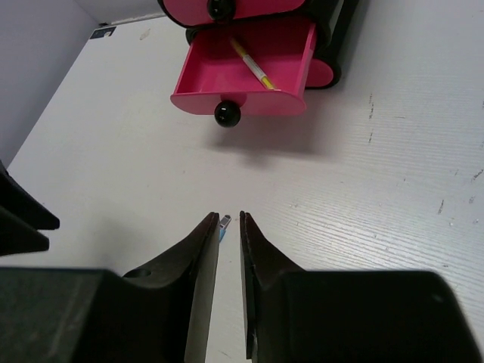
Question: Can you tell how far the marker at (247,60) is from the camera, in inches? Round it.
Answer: 14

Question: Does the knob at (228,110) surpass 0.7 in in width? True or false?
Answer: true

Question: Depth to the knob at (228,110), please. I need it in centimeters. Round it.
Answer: 33

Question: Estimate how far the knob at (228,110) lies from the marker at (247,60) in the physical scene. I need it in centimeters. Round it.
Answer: 8

